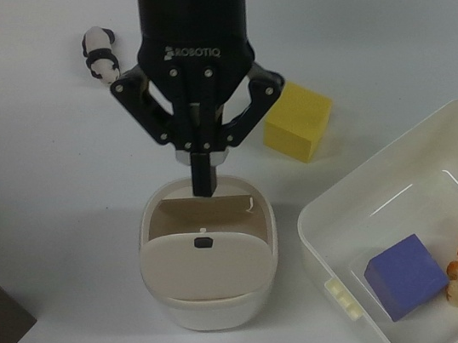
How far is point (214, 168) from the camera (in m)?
0.569
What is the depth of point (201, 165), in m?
0.568
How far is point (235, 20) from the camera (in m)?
0.513
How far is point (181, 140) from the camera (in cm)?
55.8
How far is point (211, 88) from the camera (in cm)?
53.2
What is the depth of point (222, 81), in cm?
53.7
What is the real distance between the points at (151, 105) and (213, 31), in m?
0.088
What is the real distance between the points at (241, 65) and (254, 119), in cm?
4.1
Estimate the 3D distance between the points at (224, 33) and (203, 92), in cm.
4.9
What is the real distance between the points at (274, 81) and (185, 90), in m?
0.064
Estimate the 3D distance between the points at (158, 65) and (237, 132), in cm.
7.4
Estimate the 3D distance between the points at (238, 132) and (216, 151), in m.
0.027
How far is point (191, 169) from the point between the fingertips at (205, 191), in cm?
2.3
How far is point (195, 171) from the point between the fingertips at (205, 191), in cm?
2.4
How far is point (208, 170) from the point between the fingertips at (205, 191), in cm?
2.4
